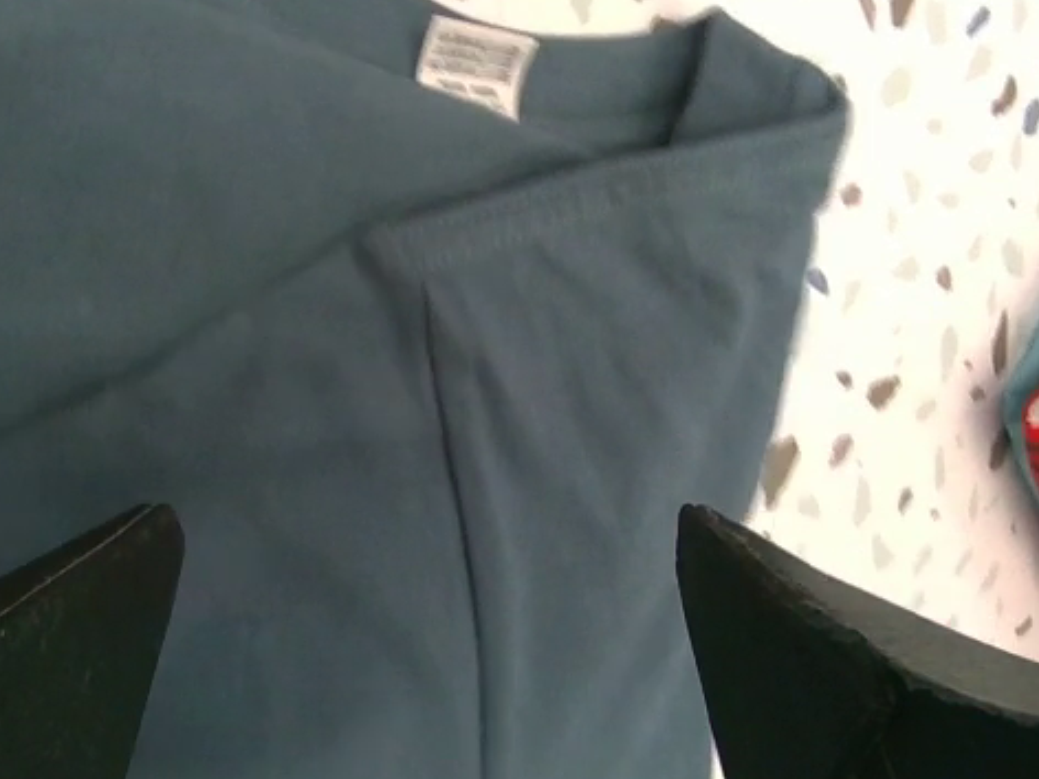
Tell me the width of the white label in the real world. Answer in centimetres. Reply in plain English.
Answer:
The breadth of the white label is about 1.7 cm.
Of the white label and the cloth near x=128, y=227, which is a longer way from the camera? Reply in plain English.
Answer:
Ranking the white label and the cloth near x=128, y=227 by depth, the farther comes out as the white label.
